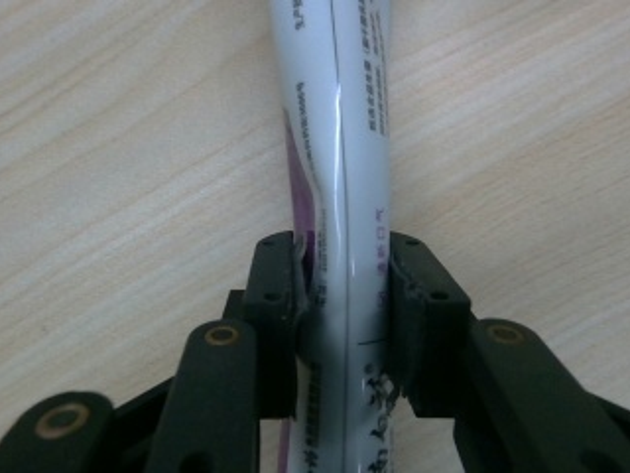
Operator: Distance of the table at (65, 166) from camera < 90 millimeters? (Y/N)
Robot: N
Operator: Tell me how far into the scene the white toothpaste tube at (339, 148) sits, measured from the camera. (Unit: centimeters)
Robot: 7.9 centimeters
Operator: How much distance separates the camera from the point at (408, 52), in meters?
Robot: 0.122 meters
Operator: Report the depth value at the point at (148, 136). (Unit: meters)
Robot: 0.123 meters
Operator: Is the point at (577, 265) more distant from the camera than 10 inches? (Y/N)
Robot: N
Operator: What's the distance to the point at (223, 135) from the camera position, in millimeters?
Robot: 122 millimeters
